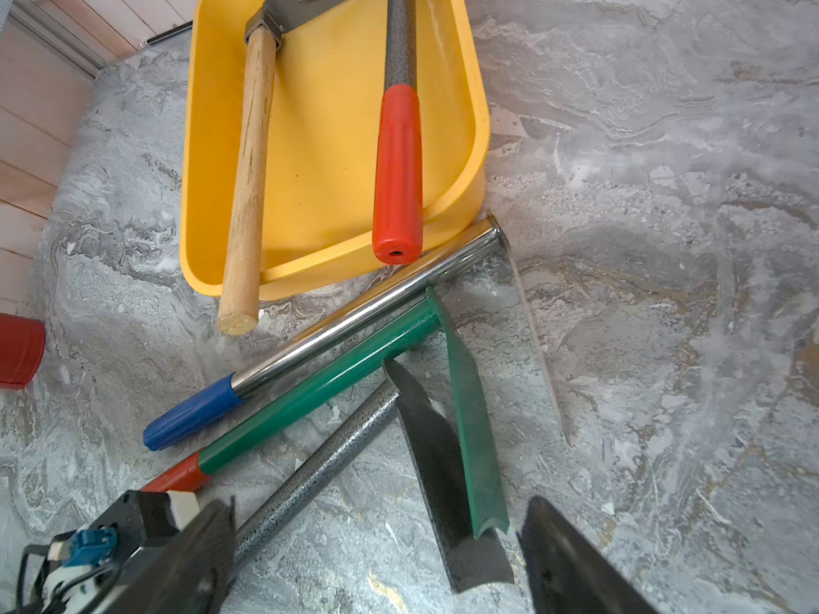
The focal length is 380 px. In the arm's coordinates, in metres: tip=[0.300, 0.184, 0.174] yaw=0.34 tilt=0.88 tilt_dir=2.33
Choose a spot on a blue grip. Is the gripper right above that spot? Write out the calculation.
Blue grip: at (204, 408)
Spot straight below the gripper: (476, 482)
Offset right in the picture ≈ -0.239 m
Offset up in the picture ≈ 0.041 m
Picture right, in the arm's axes = (cos(yaw), sin(yaw)) = (cos(0.34), sin(0.34)) = (0.943, 0.333)
Picture up, in the arm's axes = (-sin(yaw), cos(yaw)) = (-0.333, 0.943)
Move = offset right × picture right + offset up × picture up = -0.239 × (0.943, 0.333) + 0.041 × (-0.333, 0.943) = (-0.239, -0.041) m
Goal = tip + move = (0.300, 0.184) + (-0.239, -0.041) = (0.061, 0.143) m
Distance to move = √((-0.239)² + (-0.041)²) = 0.242 m
Lined up (within 0.02 m)? 0.242 ≥ 0.02, so no
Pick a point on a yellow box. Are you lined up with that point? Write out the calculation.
Yellow box: at (331, 57)
Spot straight below the gripper: (476, 482)
Offset right in the picture ≈ -0.129 m
Offset up in the picture ≈ 0.361 m
Picture right, in the arm's axes = (cos(yaw), sin(yaw)) = (cos(0.34), sin(0.34)) = (0.943, 0.333)
Picture up, in the arm's axes = (-sin(yaw), cos(yaw)) = (-0.333, 0.943)
Move = offset right × picture right + offset up × picture up = -0.129 × (0.943, 0.333) + 0.361 × (-0.333, 0.943) = (-0.242, 0.297) m
Goal = tip + move = (0.300, 0.184) + (-0.242, 0.297) = (0.058, 0.481) m
Distance to move = √((-0.242)² + 0.297²) = 0.383 m
Lined up (within 0.02 m)? 0.383 ≥ 0.02, so no
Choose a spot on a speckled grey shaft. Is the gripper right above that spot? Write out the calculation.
Speckled grey shaft: at (376, 413)
Spot straight below the gripper: (476, 482)
Offset right in the picture ≈ -0.074 m
Offset up in the picture ≈ 0.035 m
Picture right, in the arm's axes = (cos(yaw), sin(yaw)) = (cos(0.34), sin(0.34)) = (0.943, 0.333)
Picture up, in the arm's axes = (-sin(yaw), cos(yaw)) = (-0.333, 0.943)
Move = offset right × picture right + offset up × picture up = -0.074 × (0.943, 0.333) + 0.035 × (-0.333, 0.943) = (-0.081, 0.008) m
Goal = tip + move = (0.300, 0.184) + (-0.081, 0.008) = (0.219, 0.192) m
Distance to move = √((-0.081)² + 0.008²) = 0.081 m
Lined up (within 0.02 m)? 0.081 ≥ 0.02, so no
